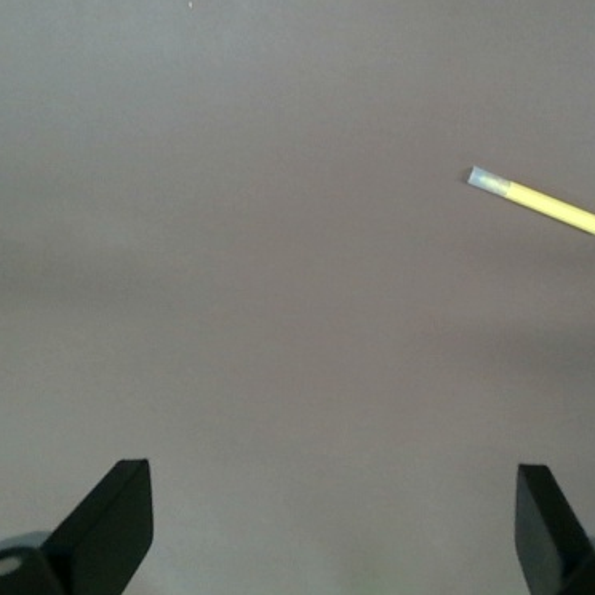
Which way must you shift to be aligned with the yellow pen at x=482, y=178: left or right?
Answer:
Right
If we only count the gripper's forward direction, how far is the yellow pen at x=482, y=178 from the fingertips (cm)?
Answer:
39.8 cm
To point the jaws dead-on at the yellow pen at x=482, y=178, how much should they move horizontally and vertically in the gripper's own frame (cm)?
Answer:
Right by 10.4 cm / up by 8.0 cm
